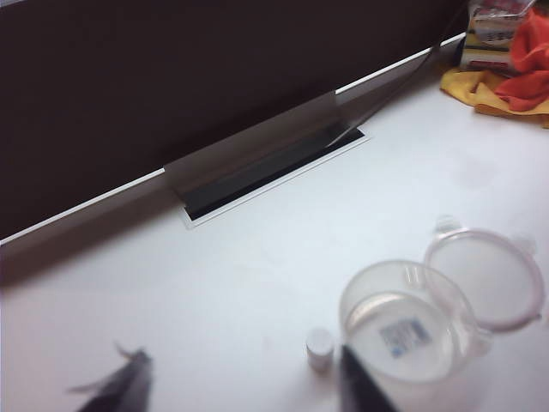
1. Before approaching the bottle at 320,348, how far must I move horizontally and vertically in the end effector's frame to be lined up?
51 mm right, 280 mm down
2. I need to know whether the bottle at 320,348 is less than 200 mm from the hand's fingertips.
no
